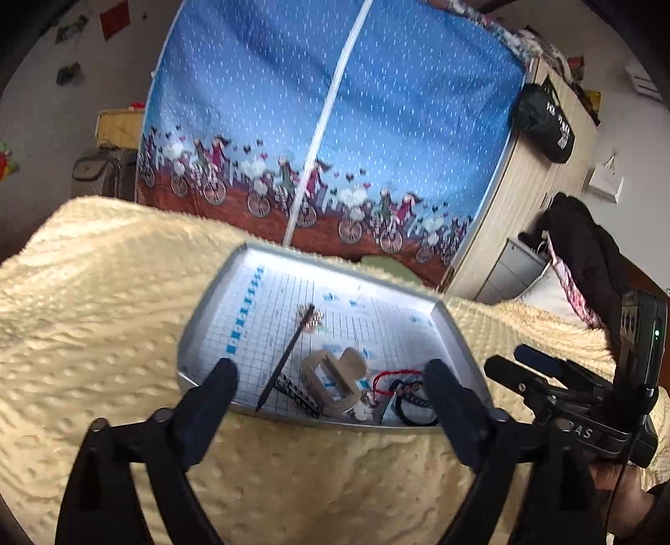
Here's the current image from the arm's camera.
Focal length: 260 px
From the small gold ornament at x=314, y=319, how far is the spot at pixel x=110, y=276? about 10.6 inches
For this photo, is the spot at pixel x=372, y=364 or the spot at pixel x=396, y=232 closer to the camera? the spot at pixel x=372, y=364
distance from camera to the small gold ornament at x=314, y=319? about 12.9 inches
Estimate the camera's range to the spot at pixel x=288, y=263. about 15.3 inches
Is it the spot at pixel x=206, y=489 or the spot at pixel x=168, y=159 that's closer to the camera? the spot at pixel x=206, y=489
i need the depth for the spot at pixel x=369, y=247 about 41.0 inches
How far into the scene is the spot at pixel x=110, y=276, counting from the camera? about 8.8 inches
